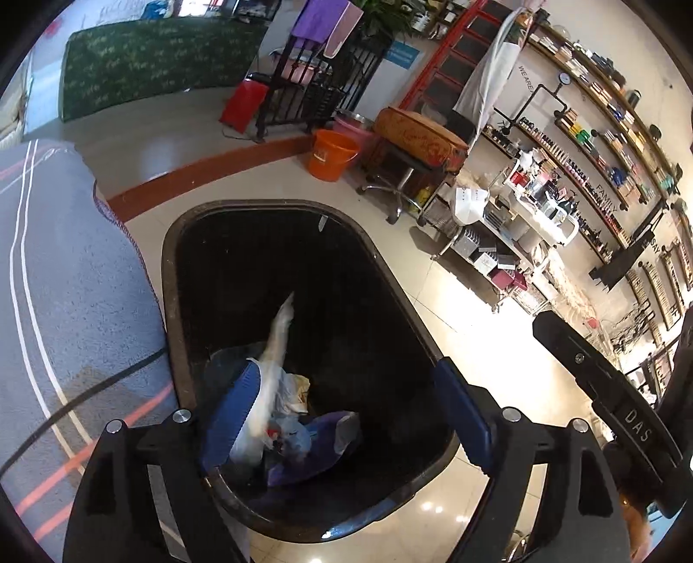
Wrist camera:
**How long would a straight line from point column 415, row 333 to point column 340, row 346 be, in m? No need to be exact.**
0.13 meters.

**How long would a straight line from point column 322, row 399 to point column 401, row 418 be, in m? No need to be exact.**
0.17 meters.

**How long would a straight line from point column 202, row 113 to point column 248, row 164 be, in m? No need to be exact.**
0.64 meters.

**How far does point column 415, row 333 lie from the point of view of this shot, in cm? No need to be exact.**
24 centimeters.

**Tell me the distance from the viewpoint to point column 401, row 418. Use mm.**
253 millimeters.

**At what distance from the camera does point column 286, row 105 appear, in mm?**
1290 millimeters.

